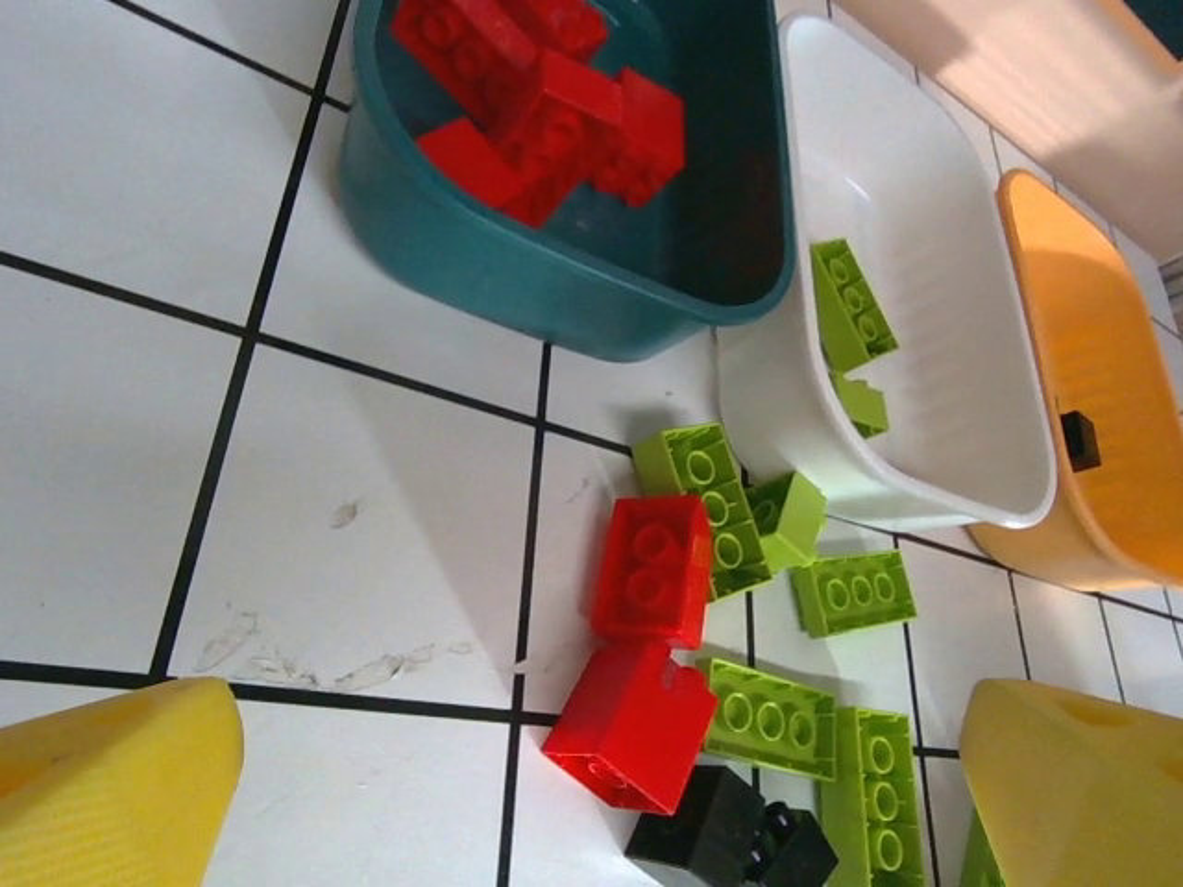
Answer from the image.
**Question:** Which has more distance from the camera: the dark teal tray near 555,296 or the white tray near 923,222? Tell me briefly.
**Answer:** The white tray is further away.

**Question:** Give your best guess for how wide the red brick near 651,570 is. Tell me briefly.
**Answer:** It measures about 1.5 in.

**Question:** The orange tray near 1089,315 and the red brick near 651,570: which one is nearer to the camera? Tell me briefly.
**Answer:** That would be the red brick.

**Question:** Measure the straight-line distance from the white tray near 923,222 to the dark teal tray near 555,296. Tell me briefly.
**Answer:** ~11.3 in

